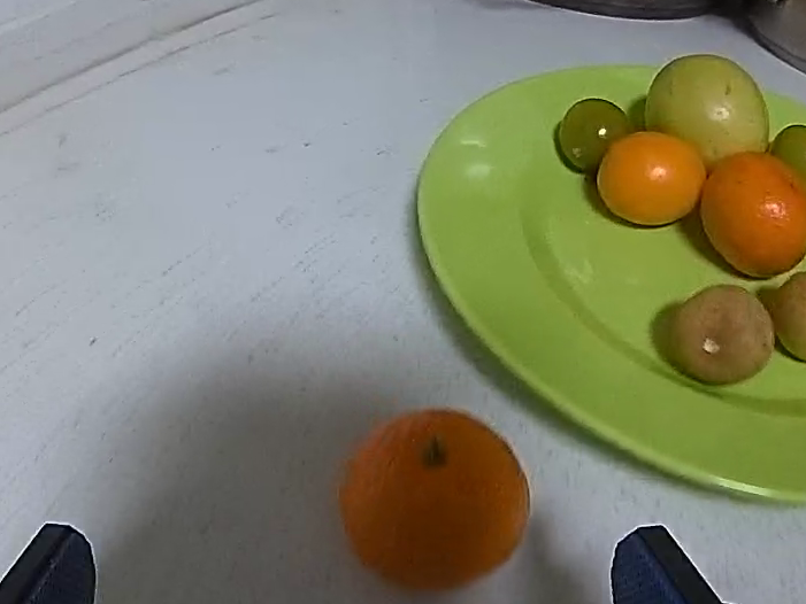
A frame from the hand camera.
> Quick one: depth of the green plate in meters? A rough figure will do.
About 0.20 m.
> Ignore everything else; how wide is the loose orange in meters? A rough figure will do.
Looks like 0.04 m.
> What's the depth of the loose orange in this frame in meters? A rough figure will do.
Close to 0.13 m.
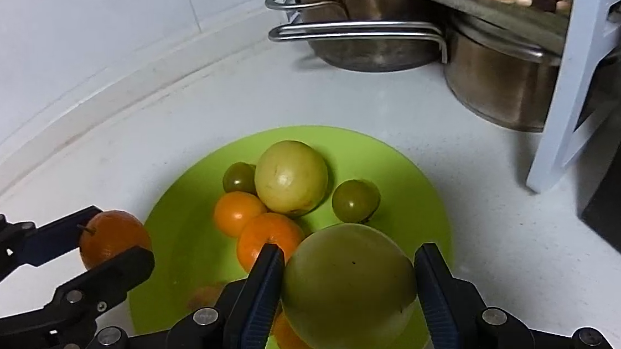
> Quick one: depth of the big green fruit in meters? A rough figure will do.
About 0.09 m.
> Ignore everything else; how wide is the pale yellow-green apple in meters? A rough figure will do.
Looks like 0.05 m.
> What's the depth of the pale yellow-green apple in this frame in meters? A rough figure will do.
Close to 0.21 m.
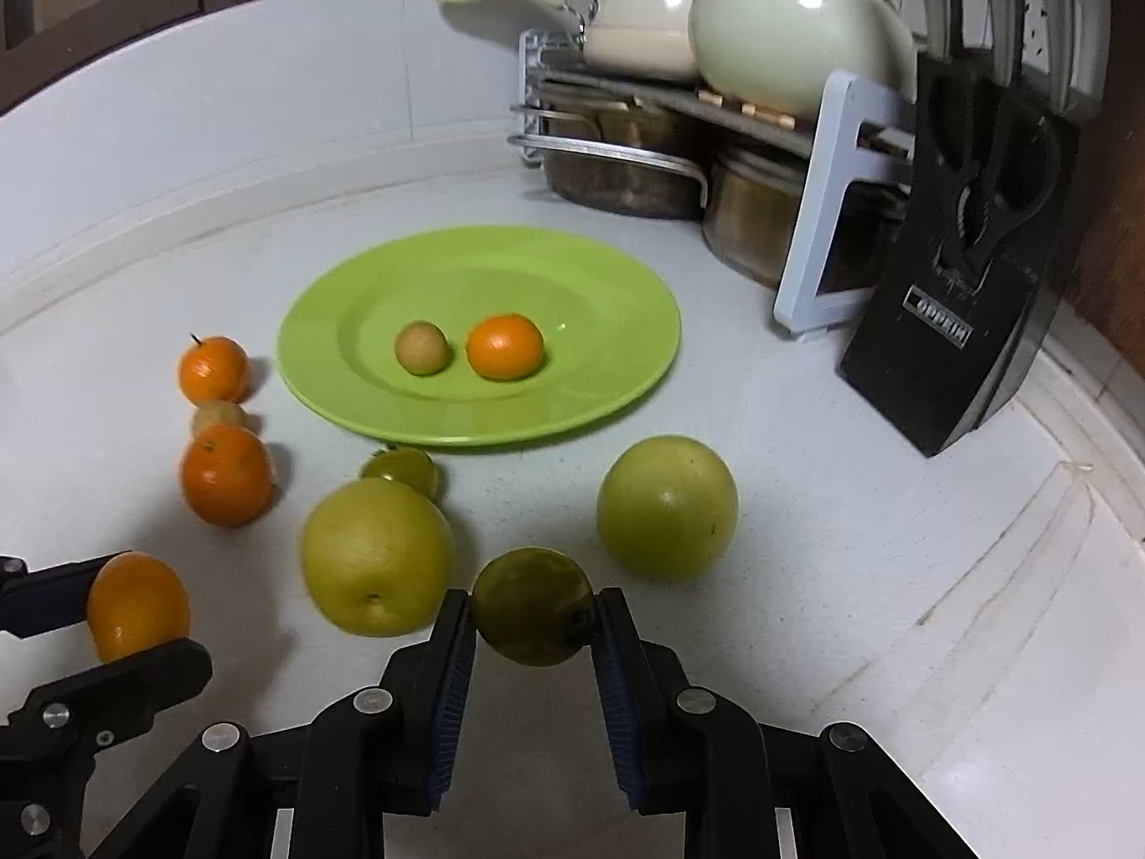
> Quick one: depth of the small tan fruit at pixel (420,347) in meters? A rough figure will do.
About 0.24 m.
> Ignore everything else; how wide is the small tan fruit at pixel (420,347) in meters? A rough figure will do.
Looks like 0.03 m.
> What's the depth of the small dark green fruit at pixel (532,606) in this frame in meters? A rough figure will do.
Close to 0.11 m.
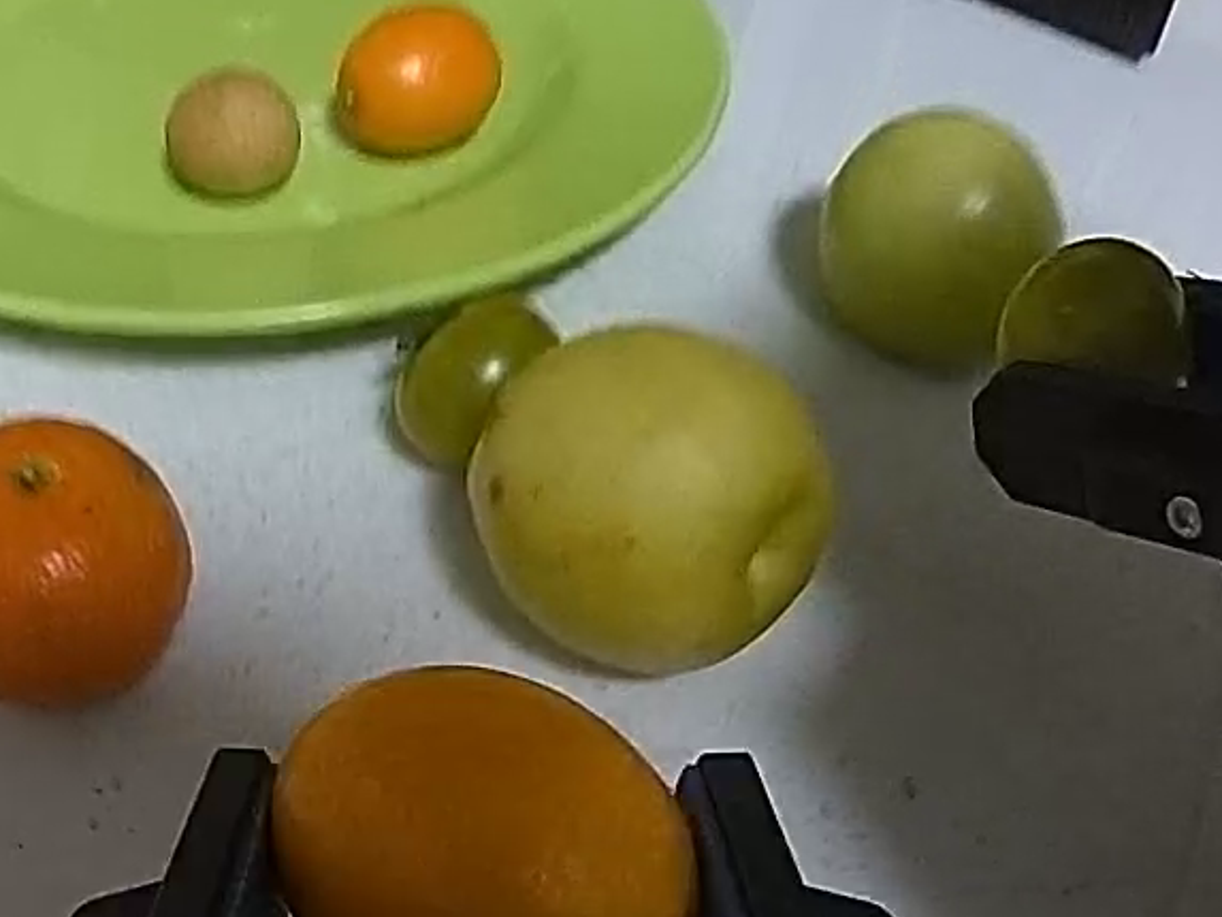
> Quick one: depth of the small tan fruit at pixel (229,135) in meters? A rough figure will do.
About 0.25 m.
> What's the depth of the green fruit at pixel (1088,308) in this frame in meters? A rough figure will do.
Close to 0.16 m.
